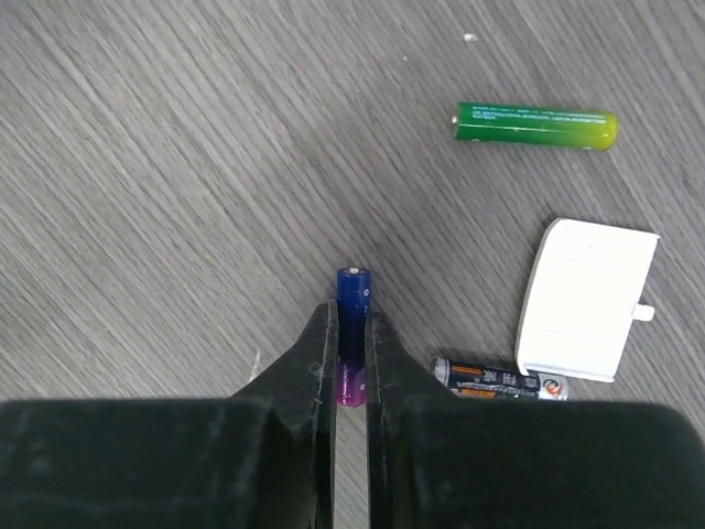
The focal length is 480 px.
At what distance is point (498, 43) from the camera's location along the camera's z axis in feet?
0.431

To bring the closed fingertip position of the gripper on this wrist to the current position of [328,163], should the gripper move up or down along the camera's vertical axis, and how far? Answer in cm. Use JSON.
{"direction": "up", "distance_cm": 4.7}

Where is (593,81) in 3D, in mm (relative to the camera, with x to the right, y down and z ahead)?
(68, -52, 132)

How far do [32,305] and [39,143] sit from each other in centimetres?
5.3

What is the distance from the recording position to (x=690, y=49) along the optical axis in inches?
5.06

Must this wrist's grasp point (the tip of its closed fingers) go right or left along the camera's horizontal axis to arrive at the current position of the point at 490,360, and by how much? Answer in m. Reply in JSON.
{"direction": "right", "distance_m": 0.045}

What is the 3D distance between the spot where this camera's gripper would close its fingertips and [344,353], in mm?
46

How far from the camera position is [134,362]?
16.1cm

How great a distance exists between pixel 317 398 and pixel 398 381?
0.64 inches

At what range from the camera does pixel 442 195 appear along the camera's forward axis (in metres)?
0.142

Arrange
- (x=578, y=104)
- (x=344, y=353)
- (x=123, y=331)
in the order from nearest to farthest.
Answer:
(x=344, y=353)
(x=578, y=104)
(x=123, y=331)

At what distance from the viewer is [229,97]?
13.9 cm

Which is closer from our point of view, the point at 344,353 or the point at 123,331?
the point at 344,353

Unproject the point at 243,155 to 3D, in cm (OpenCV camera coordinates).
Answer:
(-3.2, -3.2, 14.3)

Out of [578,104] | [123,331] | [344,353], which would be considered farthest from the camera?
[123,331]

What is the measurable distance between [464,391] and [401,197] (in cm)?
6.4

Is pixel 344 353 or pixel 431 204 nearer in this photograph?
pixel 344 353

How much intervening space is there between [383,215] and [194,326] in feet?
0.235

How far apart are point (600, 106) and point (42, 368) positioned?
19.7 centimetres

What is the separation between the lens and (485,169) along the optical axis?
139 mm

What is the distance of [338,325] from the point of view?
12.4 cm

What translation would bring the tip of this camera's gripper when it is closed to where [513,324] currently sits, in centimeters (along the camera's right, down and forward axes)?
(5.1, 0.2, 0.1)

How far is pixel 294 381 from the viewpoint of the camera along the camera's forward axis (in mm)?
87

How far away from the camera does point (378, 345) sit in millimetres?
109

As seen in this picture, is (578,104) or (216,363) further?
(216,363)

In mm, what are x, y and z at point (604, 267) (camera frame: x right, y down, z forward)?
(76, 1, 141)

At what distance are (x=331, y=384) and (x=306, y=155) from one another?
0.255 feet
